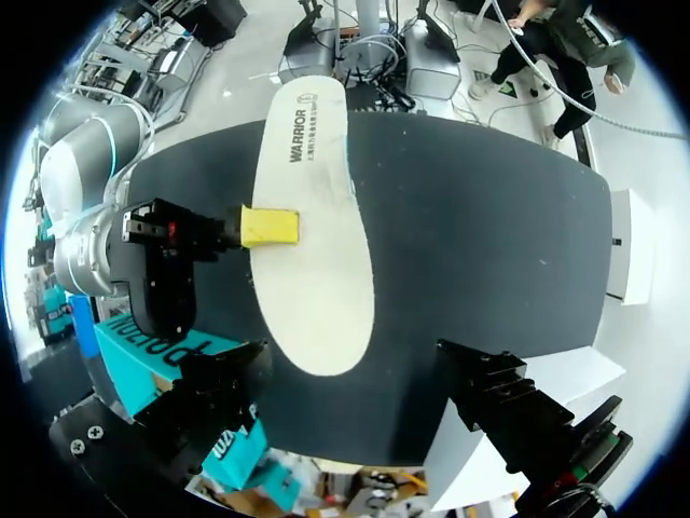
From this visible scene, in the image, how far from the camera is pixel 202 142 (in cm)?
32.1

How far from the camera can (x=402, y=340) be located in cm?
32.2

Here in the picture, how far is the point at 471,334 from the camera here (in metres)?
0.308

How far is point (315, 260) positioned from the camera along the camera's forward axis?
0.152m

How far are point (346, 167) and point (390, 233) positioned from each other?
16.7 centimetres

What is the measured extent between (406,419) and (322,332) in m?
0.326

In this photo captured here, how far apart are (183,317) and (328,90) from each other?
0.735ft

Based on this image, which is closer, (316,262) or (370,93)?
(316,262)

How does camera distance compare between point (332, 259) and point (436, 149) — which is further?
point (436, 149)

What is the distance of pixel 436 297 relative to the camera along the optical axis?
30.8cm

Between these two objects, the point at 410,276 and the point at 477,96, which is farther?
the point at 477,96

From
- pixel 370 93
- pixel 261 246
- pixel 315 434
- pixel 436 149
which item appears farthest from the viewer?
pixel 370 93

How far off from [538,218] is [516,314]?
161 millimetres

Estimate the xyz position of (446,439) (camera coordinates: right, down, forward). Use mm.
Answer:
(163, 300, 282)

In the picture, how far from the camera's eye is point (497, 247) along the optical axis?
288 millimetres

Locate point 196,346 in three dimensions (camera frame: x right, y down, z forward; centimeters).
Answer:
(-26.7, 14.0, 30.8)

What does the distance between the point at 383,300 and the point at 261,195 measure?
224 mm

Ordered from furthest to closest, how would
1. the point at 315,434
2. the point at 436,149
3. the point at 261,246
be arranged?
the point at 315,434
the point at 436,149
the point at 261,246

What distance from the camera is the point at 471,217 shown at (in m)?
0.288

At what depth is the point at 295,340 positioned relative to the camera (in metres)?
0.150

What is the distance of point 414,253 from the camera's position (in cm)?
30.4

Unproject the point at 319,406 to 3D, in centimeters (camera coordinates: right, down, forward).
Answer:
(-5.9, 25.6, 35.6)

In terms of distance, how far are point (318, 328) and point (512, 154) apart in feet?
1.225
